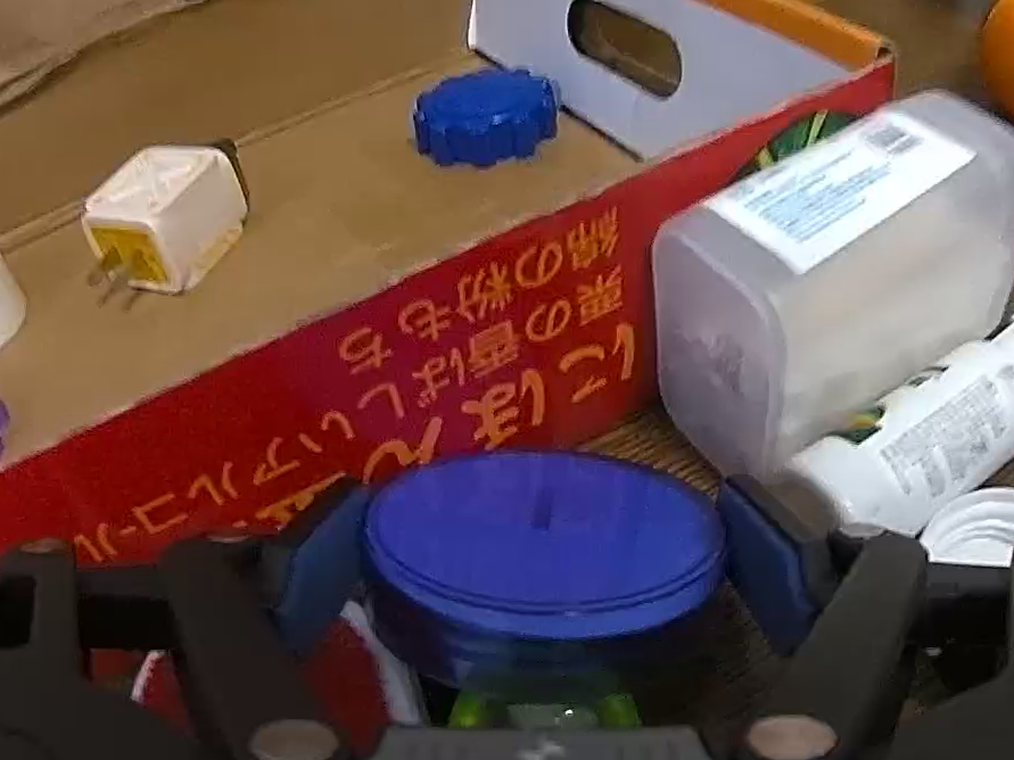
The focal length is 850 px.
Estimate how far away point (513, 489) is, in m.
0.142
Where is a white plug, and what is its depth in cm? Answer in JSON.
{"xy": [167, 216], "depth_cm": 25.1}
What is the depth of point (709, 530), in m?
0.128
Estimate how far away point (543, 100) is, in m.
0.303
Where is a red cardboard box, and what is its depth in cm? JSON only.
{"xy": [347, 347], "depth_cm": 14.2}
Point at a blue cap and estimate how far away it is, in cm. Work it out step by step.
Pixel: (486, 116)
Endpoints: (413, 132), (558, 103)
Size in the image = sqrt((558 - 413)^2 + (132 - 103)^2) = 148 px
Physical size ≈ 5.4 cm
Distance = focal length * physical size / size in the image = 850 * 5.4 / 148 = 31.0 cm
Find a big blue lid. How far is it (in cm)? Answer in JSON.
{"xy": [546, 540], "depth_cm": 12.8}
